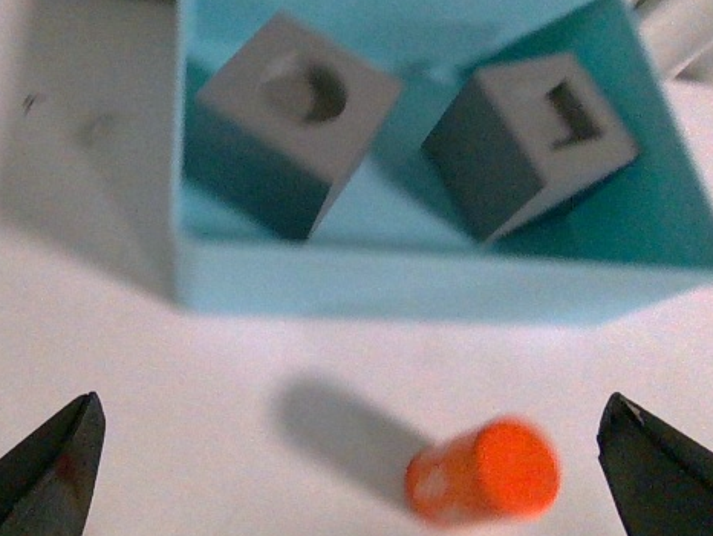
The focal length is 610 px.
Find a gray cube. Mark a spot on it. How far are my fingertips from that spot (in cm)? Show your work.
Where the fingertips would meet: at (337, 401), depth ≈ 10.2 cm
Gray cube: at (531, 134), depth ≈ 37.4 cm
Ahead = object depth − fingertip depth = 37.4 − 10.2 = 27.2 cm
Right of the fingertips ≈ 14.3 cm
Down from the fingertips ≈ -10.6 cm
Distance = √(ahead² + right² + down²) = √(27.2² + 14.3² + (-10.6)²) = 32.5 cm
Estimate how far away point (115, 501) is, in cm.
31.1
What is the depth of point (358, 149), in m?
0.34
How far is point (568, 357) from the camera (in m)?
0.41
